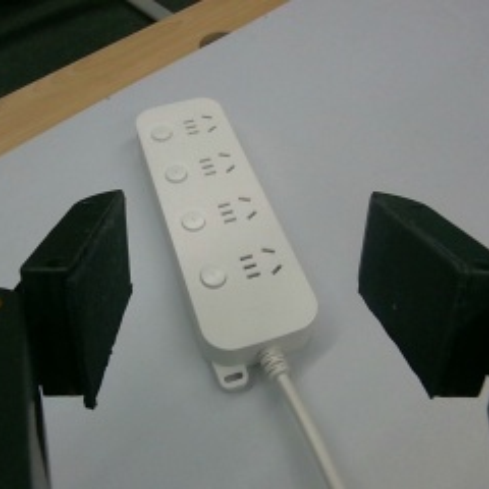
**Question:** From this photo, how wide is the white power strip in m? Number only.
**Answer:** 0.069

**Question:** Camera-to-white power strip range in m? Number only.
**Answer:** 0.274

